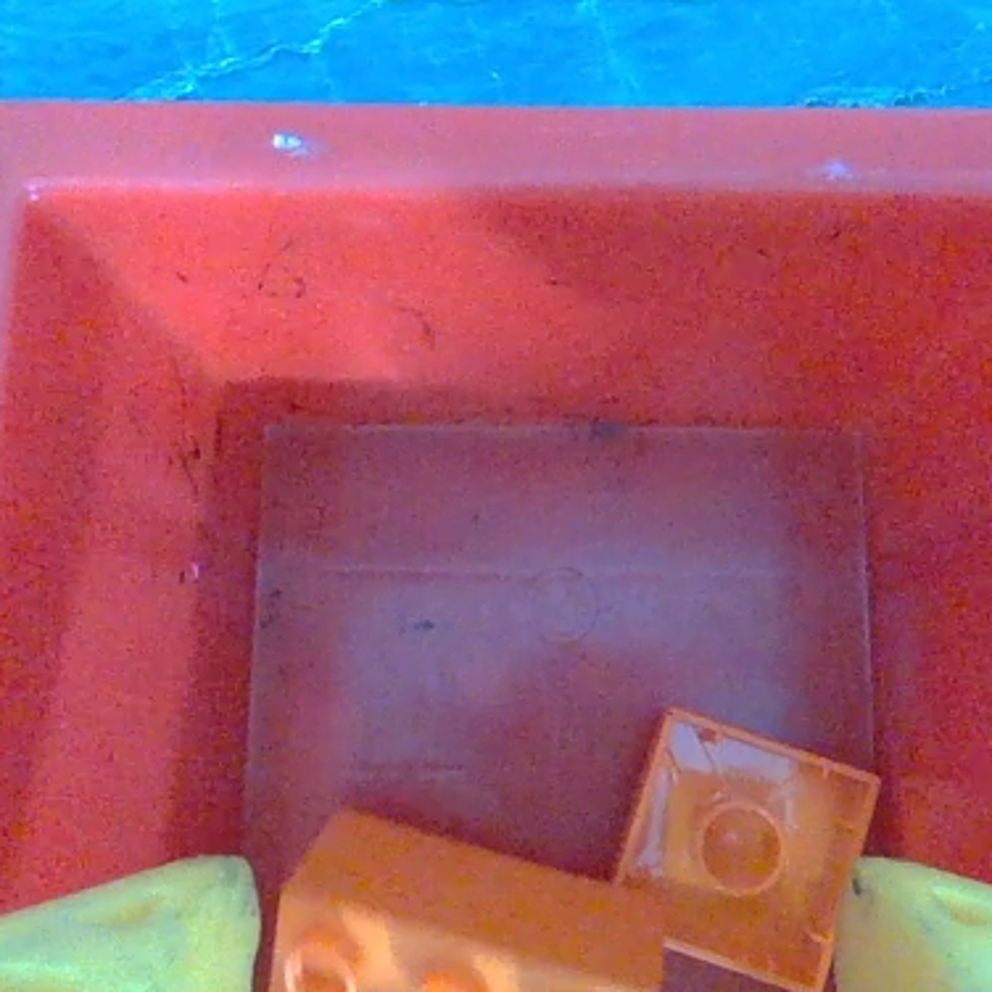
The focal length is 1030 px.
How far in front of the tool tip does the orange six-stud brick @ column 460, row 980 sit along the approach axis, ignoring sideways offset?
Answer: around 1.2 cm
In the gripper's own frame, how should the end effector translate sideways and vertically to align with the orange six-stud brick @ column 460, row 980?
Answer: 1.0 cm to the left and 2.4 cm down
